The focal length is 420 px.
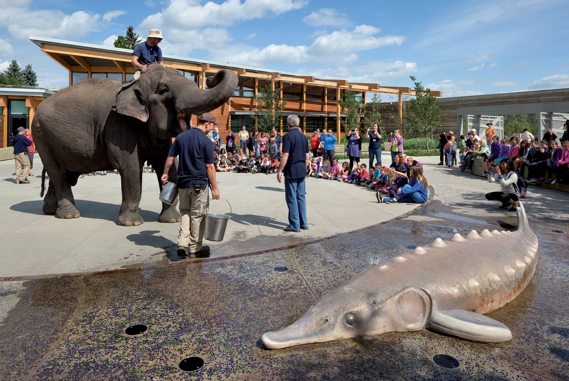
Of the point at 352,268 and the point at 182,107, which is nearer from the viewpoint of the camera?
the point at 352,268

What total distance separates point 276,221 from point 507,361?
5169 mm

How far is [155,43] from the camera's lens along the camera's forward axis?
7523mm

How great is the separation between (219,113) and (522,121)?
3769 cm

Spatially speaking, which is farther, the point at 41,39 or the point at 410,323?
the point at 41,39

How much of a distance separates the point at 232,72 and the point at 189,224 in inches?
88.1

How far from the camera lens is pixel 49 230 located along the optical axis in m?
6.96

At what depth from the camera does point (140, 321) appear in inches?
141

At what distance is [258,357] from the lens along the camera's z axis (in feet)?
9.73

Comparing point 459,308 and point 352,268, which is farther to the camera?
point 352,268

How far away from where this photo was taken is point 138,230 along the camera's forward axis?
7.00 metres

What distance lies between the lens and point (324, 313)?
315 cm

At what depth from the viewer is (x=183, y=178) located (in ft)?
17.3

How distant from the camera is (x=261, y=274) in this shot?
15.6 feet

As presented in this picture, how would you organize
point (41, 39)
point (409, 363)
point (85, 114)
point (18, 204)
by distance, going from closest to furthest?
1. point (409, 363)
2. point (85, 114)
3. point (18, 204)
4. point (41, 39)

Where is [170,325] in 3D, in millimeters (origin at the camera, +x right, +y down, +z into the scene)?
(-937, 1112, 3479)

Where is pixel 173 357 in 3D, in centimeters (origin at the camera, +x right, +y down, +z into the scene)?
(-78, 118, 298)

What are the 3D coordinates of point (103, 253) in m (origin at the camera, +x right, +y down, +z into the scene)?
(-2.41, 0.84, 5.64)

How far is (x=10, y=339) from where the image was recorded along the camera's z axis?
327cm

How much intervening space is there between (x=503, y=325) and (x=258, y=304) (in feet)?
6.62

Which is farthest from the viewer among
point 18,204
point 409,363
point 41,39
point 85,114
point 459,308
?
point 41,39

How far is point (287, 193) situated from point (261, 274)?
243 centimetres

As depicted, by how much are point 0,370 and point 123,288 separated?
5.20 feet
